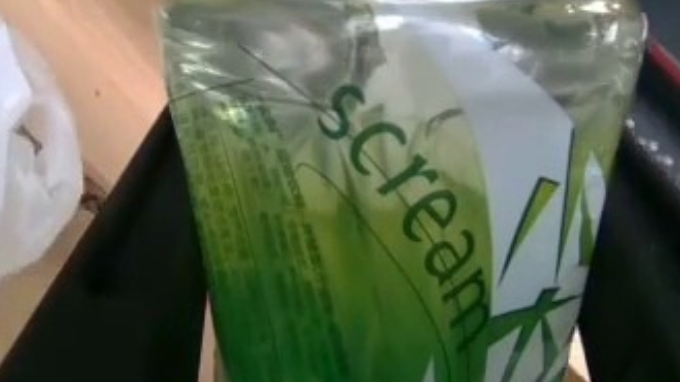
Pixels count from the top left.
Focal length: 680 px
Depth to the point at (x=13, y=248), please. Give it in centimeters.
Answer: I'd estimate 27.6 cm.
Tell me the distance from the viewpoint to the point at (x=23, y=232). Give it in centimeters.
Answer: Close to 28.5 cm.
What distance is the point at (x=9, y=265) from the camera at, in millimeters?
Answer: Roughly 269 mm from the viewpoint.
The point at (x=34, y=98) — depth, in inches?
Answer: Roughly 13.4 in from the viewpoint.
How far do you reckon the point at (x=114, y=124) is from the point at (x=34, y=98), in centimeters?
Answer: Looks like 16.1 cm.
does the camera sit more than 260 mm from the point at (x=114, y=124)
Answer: Yes
